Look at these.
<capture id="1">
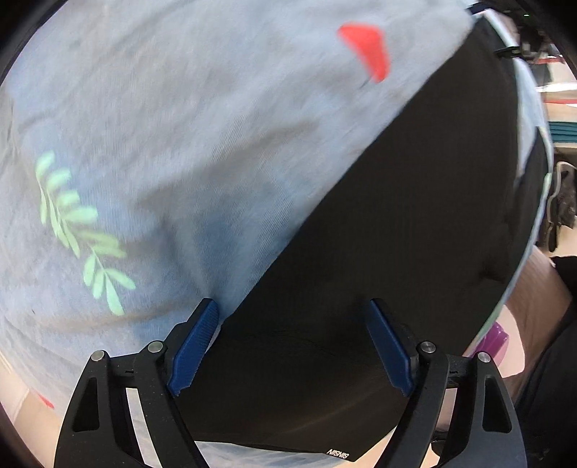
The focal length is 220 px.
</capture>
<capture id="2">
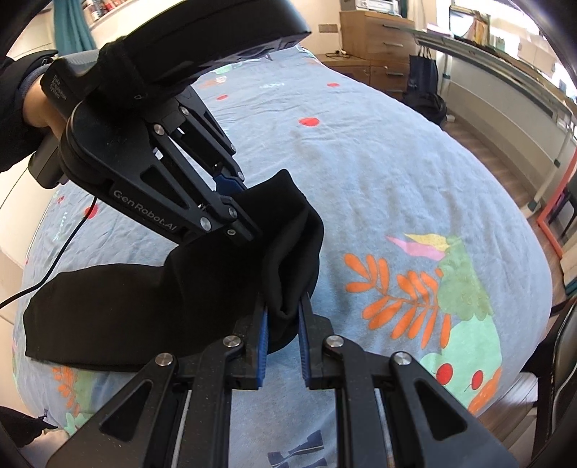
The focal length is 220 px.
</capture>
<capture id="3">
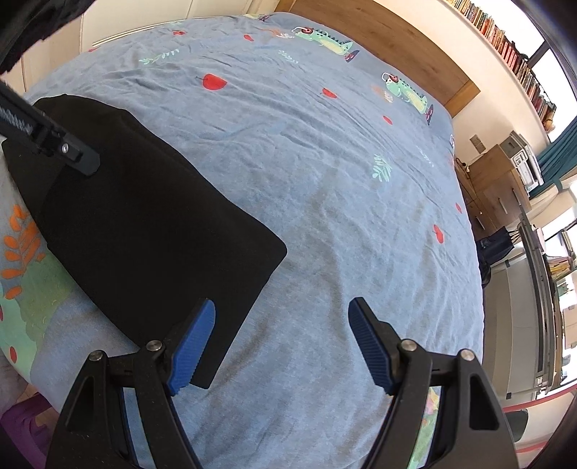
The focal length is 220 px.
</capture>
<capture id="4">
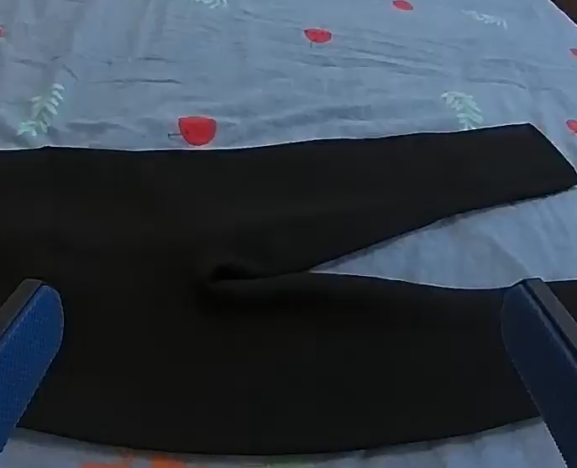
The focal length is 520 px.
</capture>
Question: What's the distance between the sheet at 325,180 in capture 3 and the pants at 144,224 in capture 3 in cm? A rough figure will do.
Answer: My estimate is 23 centimeters.

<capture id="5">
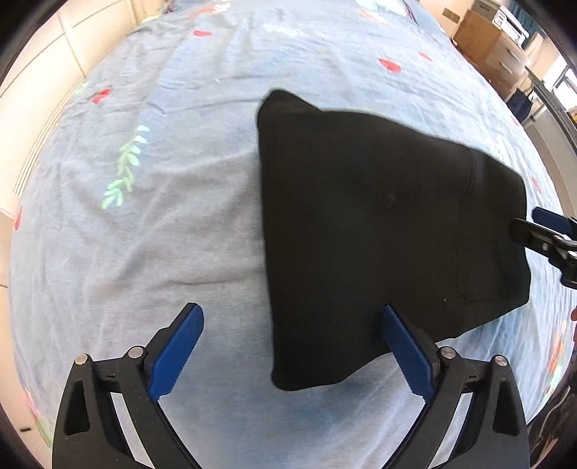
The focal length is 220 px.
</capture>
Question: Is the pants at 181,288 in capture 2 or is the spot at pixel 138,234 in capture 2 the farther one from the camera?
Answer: the spot at pixel 138,234 in capture 2

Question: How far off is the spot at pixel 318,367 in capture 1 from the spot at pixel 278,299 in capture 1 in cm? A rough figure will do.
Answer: About 7 centimeters, straight-line.

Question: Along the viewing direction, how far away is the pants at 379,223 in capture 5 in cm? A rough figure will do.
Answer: Roughly 14 centimeters from the viewpoint.

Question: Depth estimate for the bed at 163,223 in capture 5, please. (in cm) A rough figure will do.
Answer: Around 15 centimeters.

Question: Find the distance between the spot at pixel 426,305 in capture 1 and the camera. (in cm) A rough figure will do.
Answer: It's 16 centimeters away.

